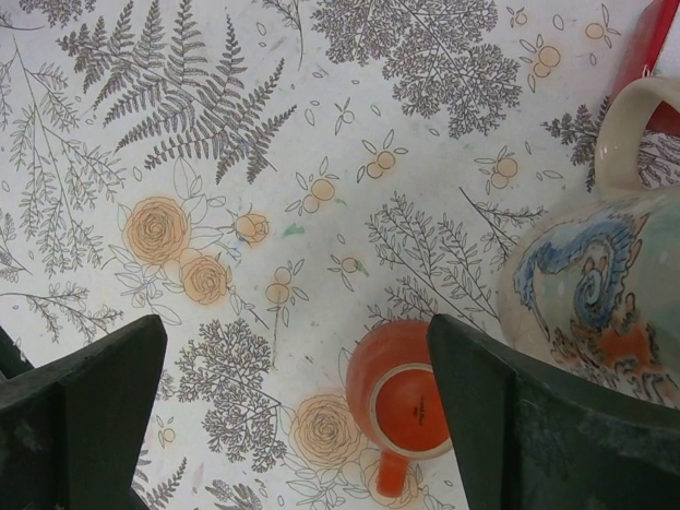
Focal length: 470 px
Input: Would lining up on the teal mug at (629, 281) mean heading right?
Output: yes
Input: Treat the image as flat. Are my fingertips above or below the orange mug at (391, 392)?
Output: above
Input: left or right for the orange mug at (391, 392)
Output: right
